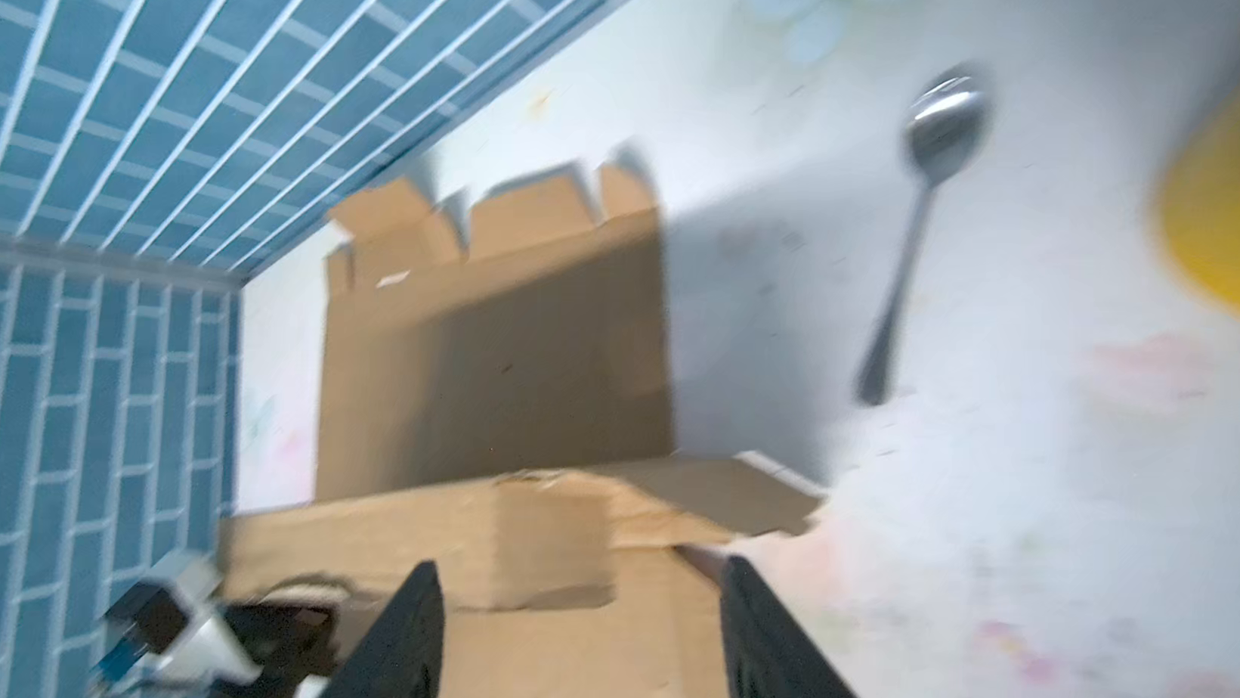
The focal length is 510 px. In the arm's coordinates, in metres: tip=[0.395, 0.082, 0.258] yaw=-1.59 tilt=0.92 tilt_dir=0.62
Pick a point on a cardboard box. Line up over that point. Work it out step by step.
Cardboard box: pixel (493, 349)
Spot straight below the gripper: (846, 472)
Offset right in the picture ≈ -0.278 m
Offset up in the picture ≈ 0.085 m
Picture right, in the arm's axes = (cos(yaw), sin(yaw)) = (cos(-1.59), sin(-1.59)) = (-0.019, -1.000)
Picture up, in the arm's axes = (-sin(yaw), cos(yaw)) = (1.000, -0.019)
Move = offset right × picture right + offset up × picture up = -0.278 × (-0.019, -1.000) + 0.085 × (1.000, -0.019) = (0.090, 0.276) m
Goal = tip + move = (0.395, 0.082) + (0.090, 0.276) = (0.485, 0.358) m
Length of the move = √(0.090² + 0.276²) = 0.290 m
Already lined up (within 0.02 m)? 0.290 ≥ 0.02, so no
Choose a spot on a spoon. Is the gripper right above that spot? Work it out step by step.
Spoon: pixel (951, 107)
Spot straight below the gripper: (846, 472)
Offset right in the picture ≈ 0.074 m
Offset up in the picture ≈ 0.180 m
Picture right, in the arm's axes = (cos(yaw), sin(yaw)) = (cos(-1.59), sin(-1.59)) = (-0.019, -1.000)
Picture up, in the arm's axes = (-sin(yaw), cos(yaw)) = (1.000, -0.019)
Move = offset right × picture right + offset up × picture up = 0.074 × (-0.019, -1.000) + 0.180 × (1.000, -0.019) = (0.179, -0.077) m
Goal = tip + move = (0.395, 0.082) + (0.179, -0.077) = (0.574, 0.005) m
Length of the move = √(0.179² + (-0.077)²) = 0.195 m
Lined up (within 0.02 m)? 0.195 ≥ 0.02, so no
